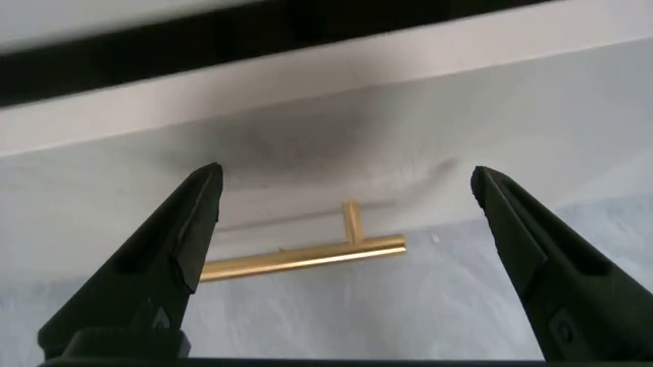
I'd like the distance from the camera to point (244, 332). Maybe 607 mm.
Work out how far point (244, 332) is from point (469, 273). approx 421 mm
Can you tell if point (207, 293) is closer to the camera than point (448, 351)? nope
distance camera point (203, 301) Approximately 637 mm.
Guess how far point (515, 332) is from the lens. Around 547 mm.
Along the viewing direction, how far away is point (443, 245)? Depth: 611 mm.
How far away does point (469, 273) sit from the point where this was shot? 588 mm, roughly.
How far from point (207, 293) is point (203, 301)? Somewhere around 16 mm.
